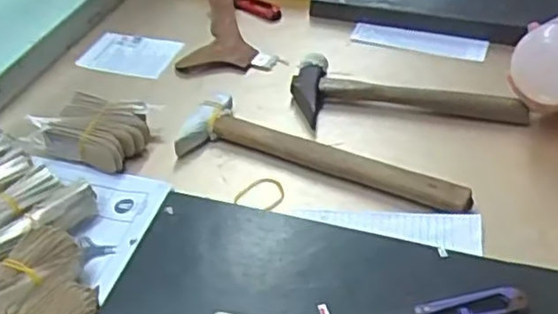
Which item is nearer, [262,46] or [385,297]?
[385,297]

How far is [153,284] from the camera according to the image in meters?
0.454

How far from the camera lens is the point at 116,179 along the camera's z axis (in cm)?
55.8

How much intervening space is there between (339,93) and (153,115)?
176 mm

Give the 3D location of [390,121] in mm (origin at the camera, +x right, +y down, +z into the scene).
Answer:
(103, -33, 618)

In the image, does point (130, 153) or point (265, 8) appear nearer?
point (130, 153)

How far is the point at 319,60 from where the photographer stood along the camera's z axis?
2.142 ft

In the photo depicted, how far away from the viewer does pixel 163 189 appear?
54.3 centimetres

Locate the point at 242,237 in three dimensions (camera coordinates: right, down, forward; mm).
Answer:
(-27, 58, 485)

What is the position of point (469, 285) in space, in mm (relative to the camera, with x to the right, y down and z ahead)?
(124, 84, 439)

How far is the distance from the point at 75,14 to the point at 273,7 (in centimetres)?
22.2

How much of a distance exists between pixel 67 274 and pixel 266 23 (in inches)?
15.76

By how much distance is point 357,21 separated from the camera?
744 millimetres

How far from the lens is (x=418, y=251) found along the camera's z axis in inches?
18.57

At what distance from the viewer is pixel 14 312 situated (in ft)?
1.381

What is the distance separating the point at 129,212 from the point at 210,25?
1.022 ft

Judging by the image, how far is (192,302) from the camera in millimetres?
440

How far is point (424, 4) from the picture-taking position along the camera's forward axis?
29.41 inches

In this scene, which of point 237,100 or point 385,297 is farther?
point 237,100

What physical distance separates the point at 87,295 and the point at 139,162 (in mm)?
171

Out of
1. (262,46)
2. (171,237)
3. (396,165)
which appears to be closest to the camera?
(171,237)

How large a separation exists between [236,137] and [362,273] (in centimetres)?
18.9

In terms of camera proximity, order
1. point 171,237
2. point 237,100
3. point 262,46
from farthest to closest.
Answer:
point 262,46, point 237,100, point 171,237
